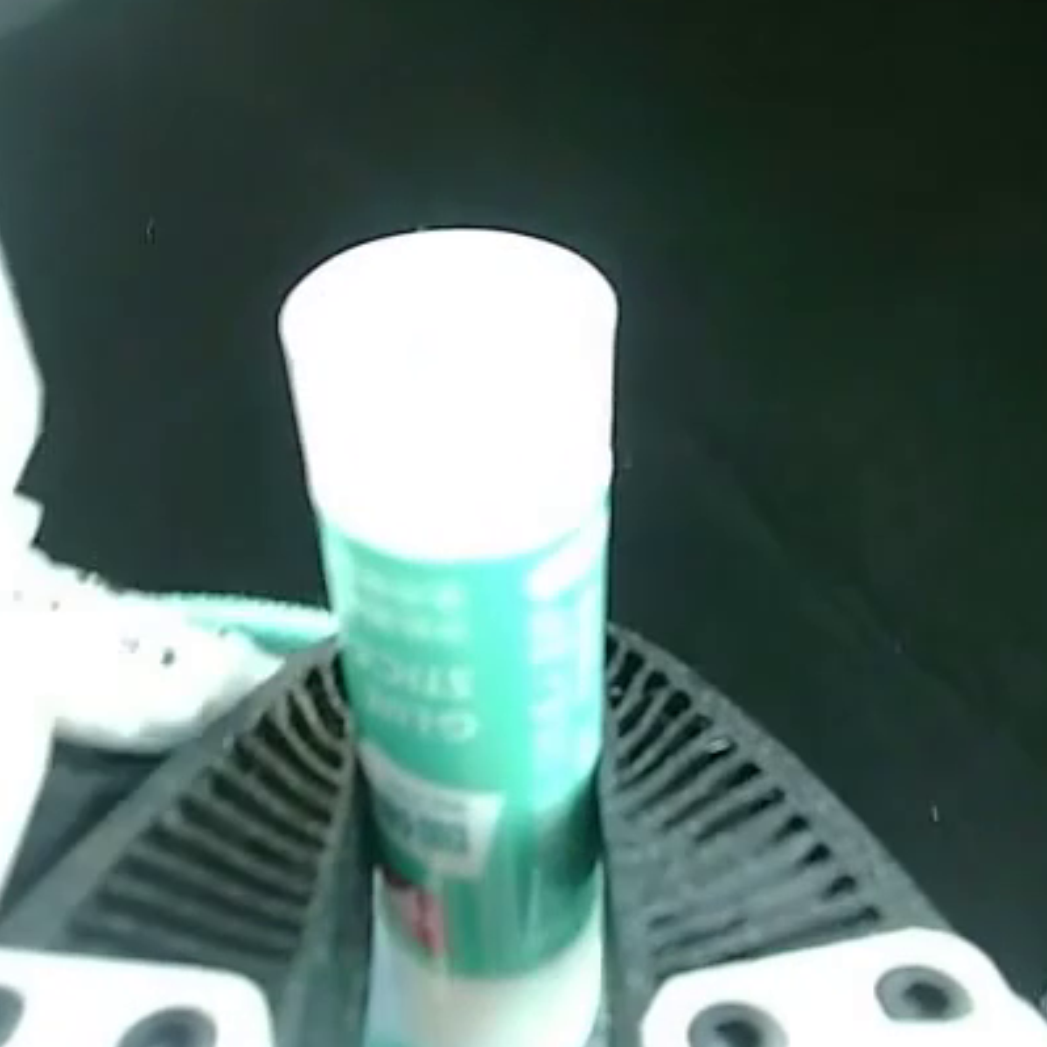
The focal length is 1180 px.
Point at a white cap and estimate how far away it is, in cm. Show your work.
Pixel: (389, 318)
Edges: (448, 229), (448, 557)
Size in the image = 557 - 229 = 328 px
True size ≈ 2.7 cm
Depth = focal length · true size / size in the image = 1180 · 2.7 / 328 = 9.7 cm
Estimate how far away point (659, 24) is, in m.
0.438
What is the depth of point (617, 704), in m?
0.113
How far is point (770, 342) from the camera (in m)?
0.373
